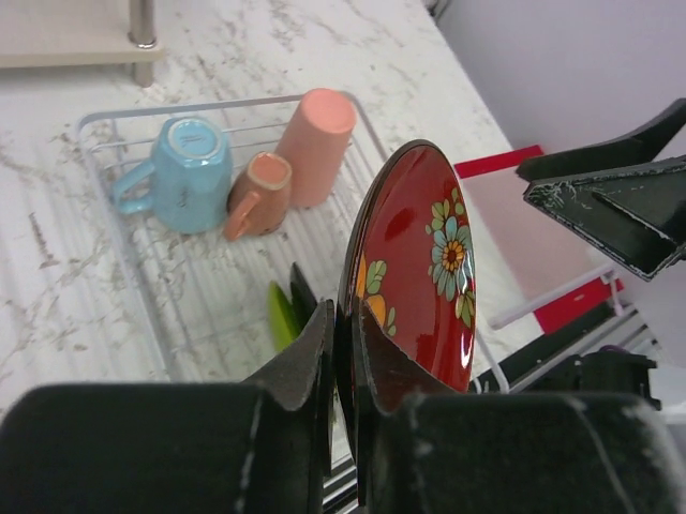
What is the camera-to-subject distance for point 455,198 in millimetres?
230

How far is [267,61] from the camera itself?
0.63 metres

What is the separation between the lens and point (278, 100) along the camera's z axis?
610 millimetres

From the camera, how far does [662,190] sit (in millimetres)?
216

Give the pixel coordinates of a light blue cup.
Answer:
(190, 177)

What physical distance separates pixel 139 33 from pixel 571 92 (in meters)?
0.69

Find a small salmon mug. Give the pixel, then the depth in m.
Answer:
(257, 195), 0.426 m

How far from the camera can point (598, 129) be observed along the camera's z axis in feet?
2.38

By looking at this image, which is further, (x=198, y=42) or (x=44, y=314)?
(x=198, y=42)

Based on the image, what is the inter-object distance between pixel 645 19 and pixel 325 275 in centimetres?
62.2

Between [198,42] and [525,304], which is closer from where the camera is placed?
[198,42]

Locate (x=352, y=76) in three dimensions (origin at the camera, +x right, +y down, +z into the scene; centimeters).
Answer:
(0.5, -30.3, 69.7)

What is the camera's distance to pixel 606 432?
32 millimetres

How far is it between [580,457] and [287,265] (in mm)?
495

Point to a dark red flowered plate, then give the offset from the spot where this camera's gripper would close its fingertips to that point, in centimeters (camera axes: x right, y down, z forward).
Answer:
[418,278], offset (3.6, -0.8, 6.2)

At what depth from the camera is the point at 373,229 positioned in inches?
6.53

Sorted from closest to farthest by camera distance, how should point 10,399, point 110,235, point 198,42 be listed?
1. point 10,399
2. point 110,235
3. point 198,42

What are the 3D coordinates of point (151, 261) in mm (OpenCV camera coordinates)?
(-215, 4, 454)

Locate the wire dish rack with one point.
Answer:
[107, 119]

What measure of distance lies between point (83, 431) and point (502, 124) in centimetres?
95.2

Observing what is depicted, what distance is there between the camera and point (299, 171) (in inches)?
18.71
